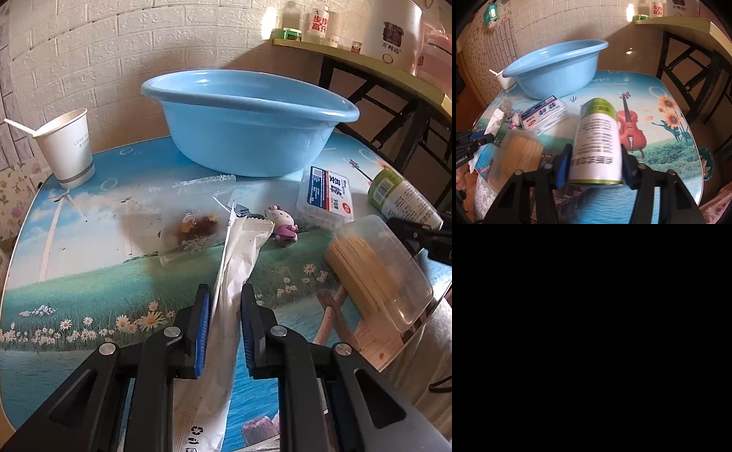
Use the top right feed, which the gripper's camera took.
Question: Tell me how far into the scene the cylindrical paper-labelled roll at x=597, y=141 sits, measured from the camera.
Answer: around 8.7 centimetres

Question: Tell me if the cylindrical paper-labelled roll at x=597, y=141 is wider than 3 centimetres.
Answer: yes

